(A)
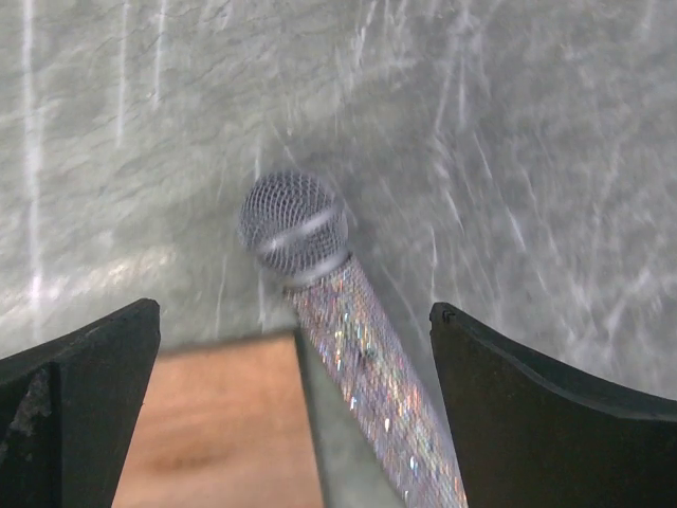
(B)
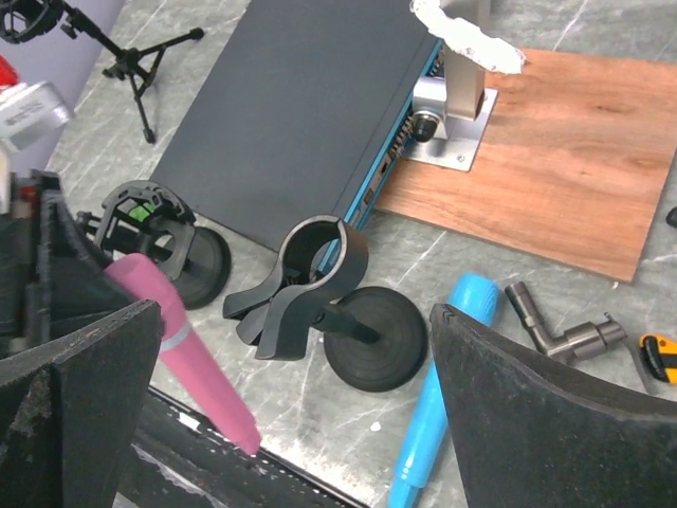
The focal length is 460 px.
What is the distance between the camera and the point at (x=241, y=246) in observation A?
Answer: Maybe 237 mm.
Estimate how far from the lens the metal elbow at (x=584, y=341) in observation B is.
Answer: About 409 mm.
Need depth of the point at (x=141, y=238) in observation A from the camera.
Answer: 229 mm.
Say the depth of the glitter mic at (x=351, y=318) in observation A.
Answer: About 218 mm.
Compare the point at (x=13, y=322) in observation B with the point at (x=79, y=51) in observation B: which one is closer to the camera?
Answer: The point at (x=13, y=322) in observation B is nearer the lens.
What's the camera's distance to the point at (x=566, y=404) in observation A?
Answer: Estimated at 71 mm.
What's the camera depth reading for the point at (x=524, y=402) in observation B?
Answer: Its depth is about 84 mm.
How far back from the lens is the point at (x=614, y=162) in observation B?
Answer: 453 mm.
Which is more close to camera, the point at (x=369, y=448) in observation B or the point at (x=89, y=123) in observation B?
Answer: That would be the point at (x=369, y=448) in observation B.
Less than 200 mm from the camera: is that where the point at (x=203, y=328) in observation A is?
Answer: nope
